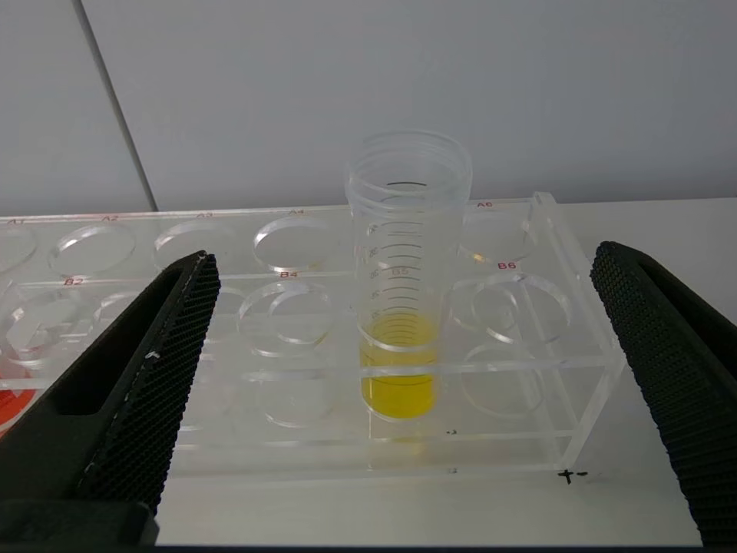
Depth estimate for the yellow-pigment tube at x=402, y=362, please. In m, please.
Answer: 0.147 metres.
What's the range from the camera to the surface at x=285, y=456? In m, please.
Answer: Depth: 0.191 metres.
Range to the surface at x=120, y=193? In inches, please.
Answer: Approximately 12.6 inches.
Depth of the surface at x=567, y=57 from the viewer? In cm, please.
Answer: It's roughly 27.8 centimetres from the lens.
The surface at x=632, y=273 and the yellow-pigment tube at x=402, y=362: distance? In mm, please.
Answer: Just about 67 millimetres.
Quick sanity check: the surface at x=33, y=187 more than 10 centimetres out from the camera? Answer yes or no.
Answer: yes
